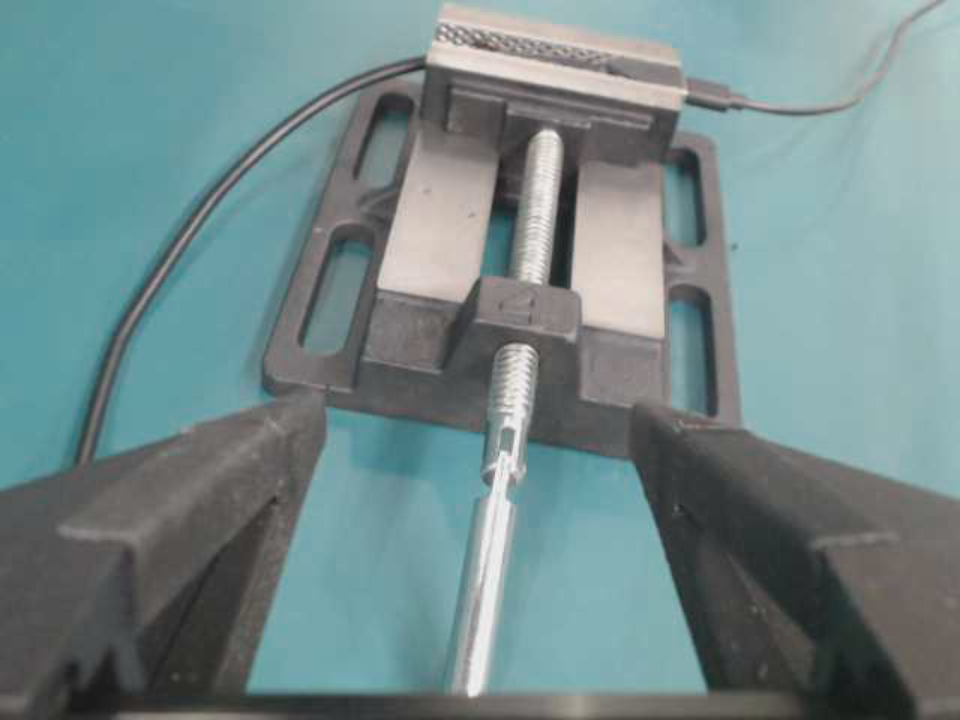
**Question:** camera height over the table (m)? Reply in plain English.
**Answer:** The lens's height over the table is 0.259m.

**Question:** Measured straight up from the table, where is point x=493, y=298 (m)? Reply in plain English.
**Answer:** Relative to the table, the height of point x=493, y=298 is 0.052m.

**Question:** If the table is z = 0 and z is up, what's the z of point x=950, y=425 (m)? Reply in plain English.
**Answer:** Relative to the table, the height of point x=950, y=425 is 0.000m.

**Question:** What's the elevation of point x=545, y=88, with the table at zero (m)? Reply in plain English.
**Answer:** Point x=545, y=88 is 0.053m above the table.

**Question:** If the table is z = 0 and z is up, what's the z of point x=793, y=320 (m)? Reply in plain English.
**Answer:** Point x=793, y=320 is 0.000m above the table.

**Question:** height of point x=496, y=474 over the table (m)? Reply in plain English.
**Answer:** Relative to the table, the height of point x=496, y=474 is 0.042m.

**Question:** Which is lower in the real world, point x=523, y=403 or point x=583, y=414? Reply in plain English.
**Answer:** Of point x=523, y=403 and point x=583, y=414, point x=583, y=414 is lower.

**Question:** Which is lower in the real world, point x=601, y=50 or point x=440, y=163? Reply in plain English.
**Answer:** Of point x=601, y=50 and point x=440, y=163, point x=440, y=163 is lower.

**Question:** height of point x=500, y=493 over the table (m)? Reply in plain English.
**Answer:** Point x=500, y=493 is 0.041m above the table.

